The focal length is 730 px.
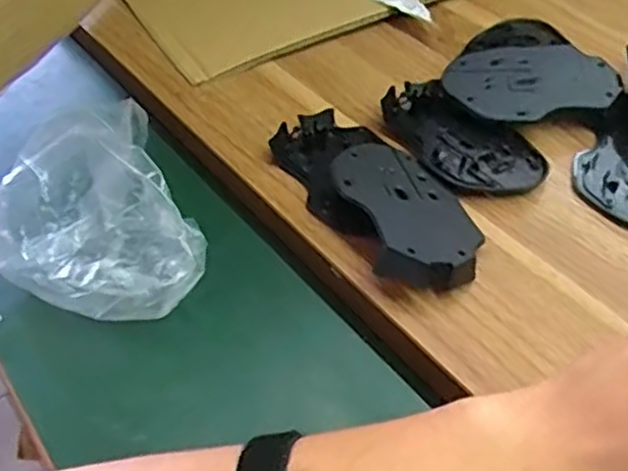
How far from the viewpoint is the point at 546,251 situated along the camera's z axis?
0.416 m

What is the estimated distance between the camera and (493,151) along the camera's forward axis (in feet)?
1.544

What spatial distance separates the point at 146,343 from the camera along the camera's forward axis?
0.410 meters

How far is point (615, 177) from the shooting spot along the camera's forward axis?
17.80 inches

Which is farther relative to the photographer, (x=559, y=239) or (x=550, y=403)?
(x=559, y=239)

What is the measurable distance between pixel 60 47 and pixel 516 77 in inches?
14.47

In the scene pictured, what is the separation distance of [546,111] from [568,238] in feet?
0.324

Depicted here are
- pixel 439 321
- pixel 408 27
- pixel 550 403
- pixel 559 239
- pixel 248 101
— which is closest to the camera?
pixel 550 403

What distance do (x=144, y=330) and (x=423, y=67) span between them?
0.949ft

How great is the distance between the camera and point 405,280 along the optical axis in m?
0.387

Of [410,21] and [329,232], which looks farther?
[410,21]

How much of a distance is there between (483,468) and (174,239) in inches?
9.16

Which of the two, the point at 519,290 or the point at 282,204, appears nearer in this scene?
the point at 519,290

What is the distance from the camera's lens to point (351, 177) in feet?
1.388

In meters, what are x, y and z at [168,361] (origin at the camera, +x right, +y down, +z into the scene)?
(-0.082, 0.071, 0.406)

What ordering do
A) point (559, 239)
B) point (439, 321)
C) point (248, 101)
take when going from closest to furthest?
point (439, 321)
point (559, 239)
point (248, 101)

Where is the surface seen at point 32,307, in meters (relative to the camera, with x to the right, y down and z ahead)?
(-0.168, 0.043, 0.430)

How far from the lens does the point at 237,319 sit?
16.57 inches

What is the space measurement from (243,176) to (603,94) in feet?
0.790

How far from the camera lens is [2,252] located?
1.475 ft

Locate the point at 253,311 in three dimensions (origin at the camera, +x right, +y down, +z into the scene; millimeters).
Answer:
(-35, 44, 423)

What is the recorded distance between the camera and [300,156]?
47.8cm

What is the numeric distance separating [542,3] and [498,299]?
0.315 meters
